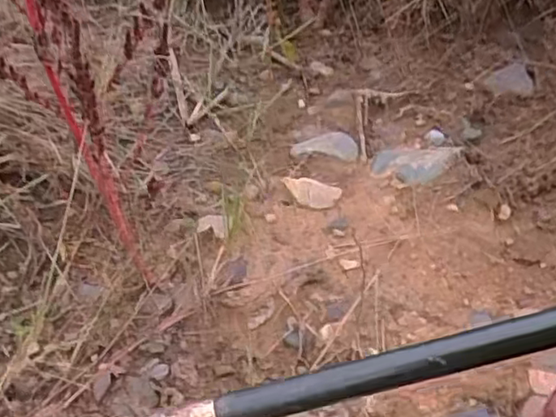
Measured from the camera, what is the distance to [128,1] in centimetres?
123.3

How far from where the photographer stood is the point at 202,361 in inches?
26.69

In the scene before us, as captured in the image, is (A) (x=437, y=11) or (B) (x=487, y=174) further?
(A) (x=437, y=11)

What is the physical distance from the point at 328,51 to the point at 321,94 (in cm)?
13.4

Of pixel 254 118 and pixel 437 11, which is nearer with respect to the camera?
pixel 254 118

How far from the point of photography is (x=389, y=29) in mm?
1074

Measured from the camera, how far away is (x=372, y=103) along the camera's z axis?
0.984 m

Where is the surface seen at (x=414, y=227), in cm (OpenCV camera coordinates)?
(17.0, 2.4, 81.4)

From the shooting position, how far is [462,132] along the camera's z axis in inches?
39.00

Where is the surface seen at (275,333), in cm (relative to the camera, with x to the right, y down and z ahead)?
(-0.3, 13.7, 70.1)

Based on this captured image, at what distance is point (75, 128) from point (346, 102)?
493 millimetres

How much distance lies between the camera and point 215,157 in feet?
3.047

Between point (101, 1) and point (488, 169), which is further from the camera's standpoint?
point (101, 1)

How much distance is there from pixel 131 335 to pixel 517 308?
0.439 m

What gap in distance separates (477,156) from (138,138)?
0.495 meters

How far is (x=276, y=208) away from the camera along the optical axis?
0.849 metres

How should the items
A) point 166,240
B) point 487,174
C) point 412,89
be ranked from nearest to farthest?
1. point 166,240
2. point 487,174
3. point 412,89

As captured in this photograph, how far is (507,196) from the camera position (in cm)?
87.5

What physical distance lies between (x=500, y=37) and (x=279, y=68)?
0.428 m

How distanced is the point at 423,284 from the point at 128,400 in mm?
358

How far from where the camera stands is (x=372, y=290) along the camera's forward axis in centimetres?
74.7

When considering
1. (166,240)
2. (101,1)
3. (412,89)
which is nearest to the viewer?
(166,240)

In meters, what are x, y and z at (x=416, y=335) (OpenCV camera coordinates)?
(0.152, 0.140, 0.717)
